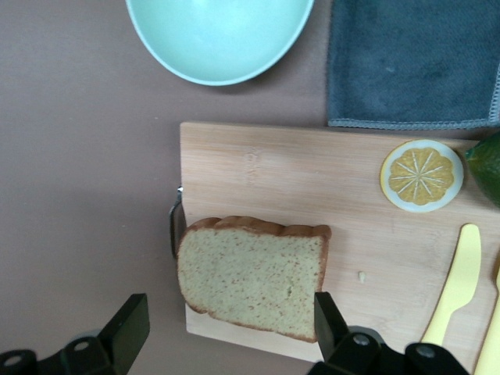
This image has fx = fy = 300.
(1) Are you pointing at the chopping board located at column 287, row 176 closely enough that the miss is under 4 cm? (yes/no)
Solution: no
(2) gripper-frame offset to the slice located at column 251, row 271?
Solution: 0.4 in to the right, 1.2 in down, 4.6 in forward
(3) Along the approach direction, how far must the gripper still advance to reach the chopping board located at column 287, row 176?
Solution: 4.2 in
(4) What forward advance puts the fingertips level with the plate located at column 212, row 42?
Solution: 3.8 in
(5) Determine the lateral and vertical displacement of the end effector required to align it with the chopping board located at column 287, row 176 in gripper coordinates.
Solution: 1.7 in to the right, 2.3 in up
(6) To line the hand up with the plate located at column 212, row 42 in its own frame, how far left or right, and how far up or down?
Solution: 0.8 in to the left, 6.6 in up
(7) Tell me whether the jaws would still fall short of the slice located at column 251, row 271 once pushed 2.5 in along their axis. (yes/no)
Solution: yes
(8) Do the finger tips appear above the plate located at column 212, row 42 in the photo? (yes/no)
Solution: no
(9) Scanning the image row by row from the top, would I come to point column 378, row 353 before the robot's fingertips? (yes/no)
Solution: no
